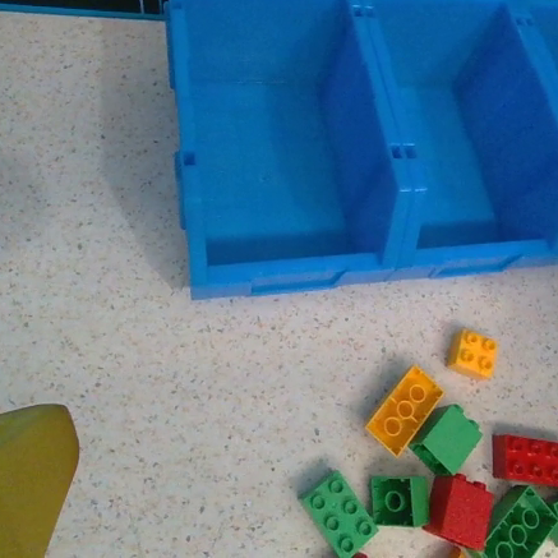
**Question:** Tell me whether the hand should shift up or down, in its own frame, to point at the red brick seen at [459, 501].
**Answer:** It's down.

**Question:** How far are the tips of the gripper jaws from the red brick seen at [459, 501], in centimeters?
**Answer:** About 30.3 centimeters.

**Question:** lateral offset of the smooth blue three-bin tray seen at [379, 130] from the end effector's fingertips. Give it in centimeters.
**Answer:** My estimate is 4.2 centimeters to the right.

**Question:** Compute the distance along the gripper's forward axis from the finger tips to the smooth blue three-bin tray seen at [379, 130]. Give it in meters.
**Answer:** Roughly 0.294 meters.

